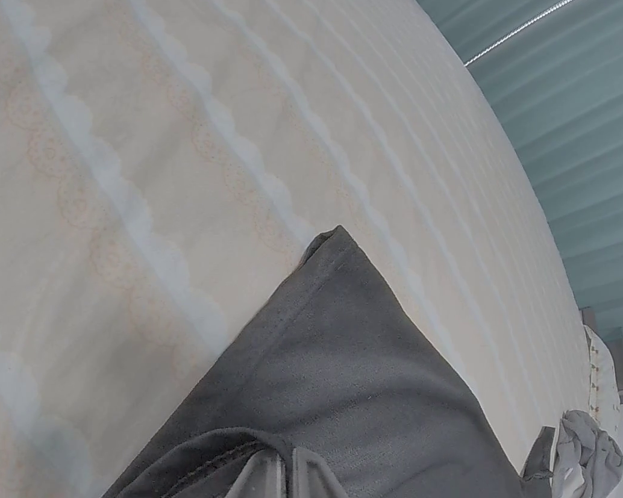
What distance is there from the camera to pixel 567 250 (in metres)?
1.300

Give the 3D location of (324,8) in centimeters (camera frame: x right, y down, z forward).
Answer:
(2.2, -30.8, 35.3)

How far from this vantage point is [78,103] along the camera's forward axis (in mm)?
121

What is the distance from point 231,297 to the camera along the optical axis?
141 mm

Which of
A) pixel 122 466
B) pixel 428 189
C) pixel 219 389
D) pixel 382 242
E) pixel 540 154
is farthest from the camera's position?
pixel 540 154

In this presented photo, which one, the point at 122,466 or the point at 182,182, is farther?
the point at 182,182

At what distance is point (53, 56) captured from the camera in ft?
0.389

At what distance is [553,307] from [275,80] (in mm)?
798

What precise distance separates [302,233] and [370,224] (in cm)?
6.9

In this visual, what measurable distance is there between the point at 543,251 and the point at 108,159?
968 millimetres

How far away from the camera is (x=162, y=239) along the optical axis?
129mm

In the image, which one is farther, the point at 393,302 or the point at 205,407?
the point at 393,302

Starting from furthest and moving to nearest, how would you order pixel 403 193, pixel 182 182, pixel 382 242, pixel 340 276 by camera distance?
pixel 403 193
pixel 382 242
pixel 340 276
pixel 182 182

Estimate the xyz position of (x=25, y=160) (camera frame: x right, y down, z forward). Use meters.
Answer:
(-0.117, -0.042, 0.099)

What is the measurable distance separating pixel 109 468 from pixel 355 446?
0.115m

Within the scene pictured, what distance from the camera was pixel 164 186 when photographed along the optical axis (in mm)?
138

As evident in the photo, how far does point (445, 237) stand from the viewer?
0.313 metres

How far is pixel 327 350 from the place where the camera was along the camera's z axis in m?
0.157

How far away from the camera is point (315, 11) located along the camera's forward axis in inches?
12.98

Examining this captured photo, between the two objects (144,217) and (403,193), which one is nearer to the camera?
(144,217)

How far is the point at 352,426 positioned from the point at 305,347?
0.160 feet

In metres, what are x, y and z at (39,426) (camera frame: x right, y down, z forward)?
(-0.093, 0.058, 0.072)
